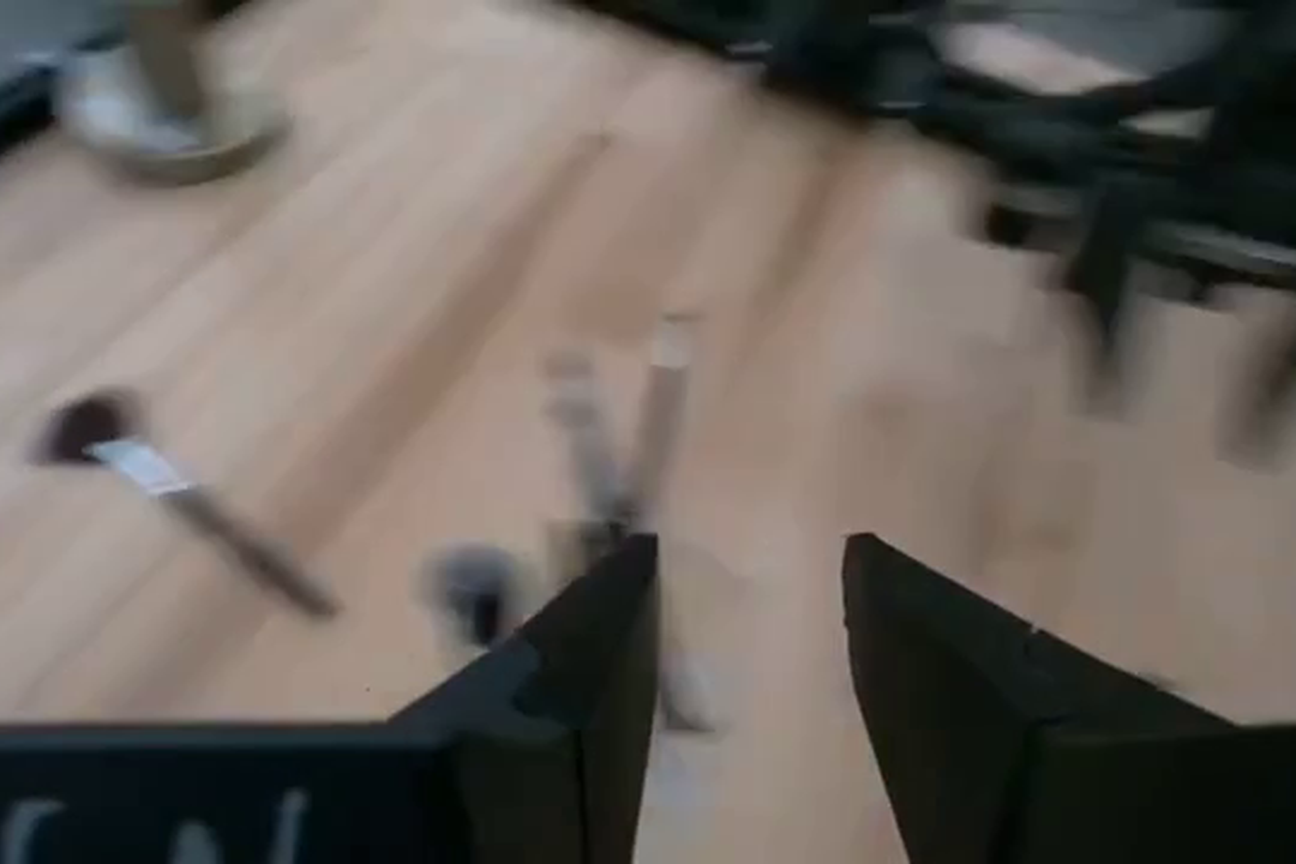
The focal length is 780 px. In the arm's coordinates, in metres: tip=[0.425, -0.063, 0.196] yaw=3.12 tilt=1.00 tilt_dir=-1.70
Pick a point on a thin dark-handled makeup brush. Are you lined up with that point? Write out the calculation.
Thin dark-handled makeup brush: pixel (92, 435)
Spot straight below the gripper: (617, 836)
Error right in the image ≈ -0.228 m
Error up in the image ≈ 0.143 m
Image right, in the arm's axes = (cos(yaw), sin(yaw)) = (cos(3.12), sin(3.12)) = (-1.000, 0.022)
Image up, in the arm's axes = (-sin(yaw), cos(yaw)) = (-0.022, -1.000)
Move = error right · image right + error up · image up = -0.228 · (-1.000, 0.022) + 0.143 · (-0.022, -1.000) = (0.225, -0.148) m
Target = tip + move = (0.425, -0.063) + (0.225, -0.148) = (0.650, -0.211) m
Distance to move = √(0.225² + (-0.148)²) = 0.269 m
Lined up (within 0.02 m)? 0.269 ≥ 0.02, so no
